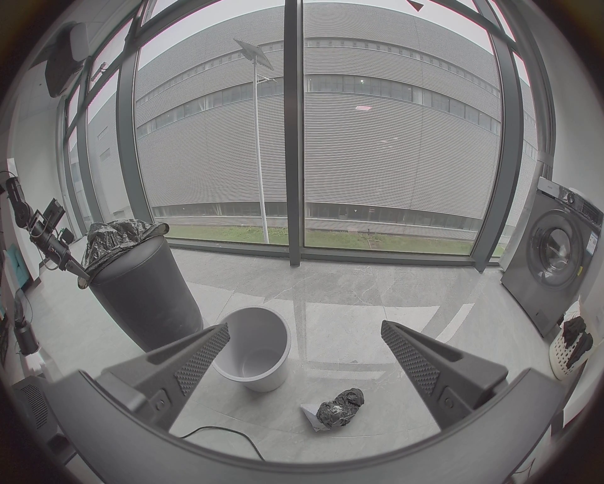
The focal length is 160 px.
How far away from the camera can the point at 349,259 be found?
1046 mm

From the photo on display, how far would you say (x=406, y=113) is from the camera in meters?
0.644

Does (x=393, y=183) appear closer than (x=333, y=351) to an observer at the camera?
No

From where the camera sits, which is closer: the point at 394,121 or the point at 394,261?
the point at 394,121

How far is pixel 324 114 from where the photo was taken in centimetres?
72.5

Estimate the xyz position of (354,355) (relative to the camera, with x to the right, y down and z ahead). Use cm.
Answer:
(19.9, 42.3, 52.1)

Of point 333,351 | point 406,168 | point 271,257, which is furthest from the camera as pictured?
point 271,257

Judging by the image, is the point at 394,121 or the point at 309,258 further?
the point at 309,258

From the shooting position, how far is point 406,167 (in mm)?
790

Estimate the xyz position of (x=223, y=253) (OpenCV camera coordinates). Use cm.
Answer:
(-59.5, 8.0, 116.9)

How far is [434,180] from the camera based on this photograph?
0.788 metres

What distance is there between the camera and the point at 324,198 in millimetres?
951

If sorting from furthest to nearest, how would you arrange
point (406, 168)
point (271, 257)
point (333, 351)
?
1. point (271, 257)
2. point (406, 168)
3. point (333, 351)

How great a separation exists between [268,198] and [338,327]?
81.8cm

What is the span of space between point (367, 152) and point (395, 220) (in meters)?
0.458

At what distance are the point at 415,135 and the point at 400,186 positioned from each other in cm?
31.7

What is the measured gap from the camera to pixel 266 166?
2.962ft

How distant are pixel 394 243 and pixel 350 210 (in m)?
0.399

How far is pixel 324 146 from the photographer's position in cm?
80.8

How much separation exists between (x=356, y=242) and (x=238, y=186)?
85.7 centimetres

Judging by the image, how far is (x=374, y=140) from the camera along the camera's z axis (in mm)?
753

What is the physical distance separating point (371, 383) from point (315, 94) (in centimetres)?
129.9

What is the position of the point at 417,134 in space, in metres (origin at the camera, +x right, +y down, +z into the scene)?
(0.651, -0.608, 0.685)
